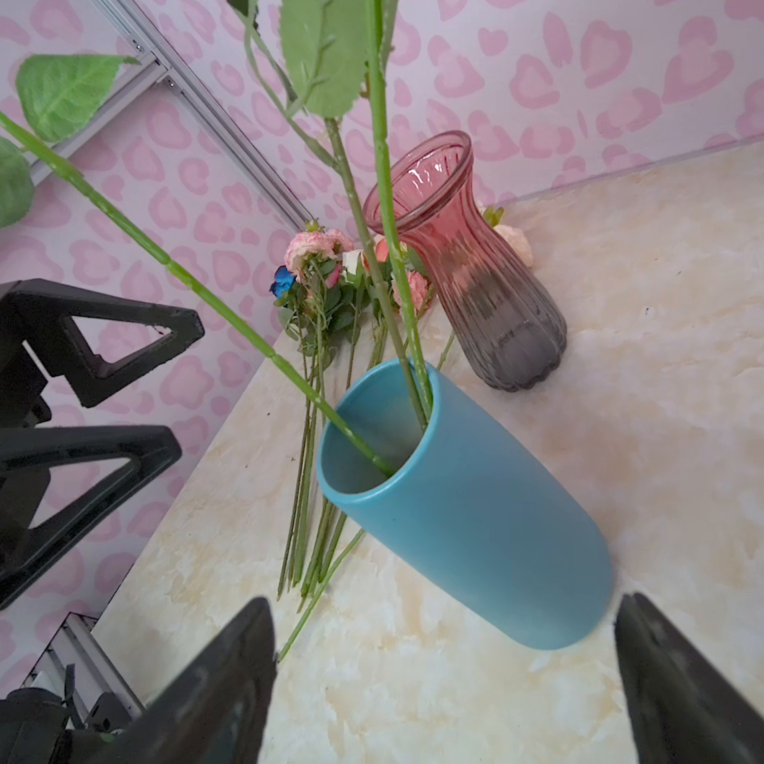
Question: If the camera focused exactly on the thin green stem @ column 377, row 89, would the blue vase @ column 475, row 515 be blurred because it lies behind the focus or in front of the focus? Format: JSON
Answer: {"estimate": "behind the focus"}

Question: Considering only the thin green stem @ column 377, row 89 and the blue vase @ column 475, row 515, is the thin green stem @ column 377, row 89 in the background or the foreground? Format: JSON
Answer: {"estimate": "the foreground"}

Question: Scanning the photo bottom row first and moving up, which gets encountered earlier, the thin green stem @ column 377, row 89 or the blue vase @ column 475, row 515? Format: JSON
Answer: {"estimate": "the blue vase"}

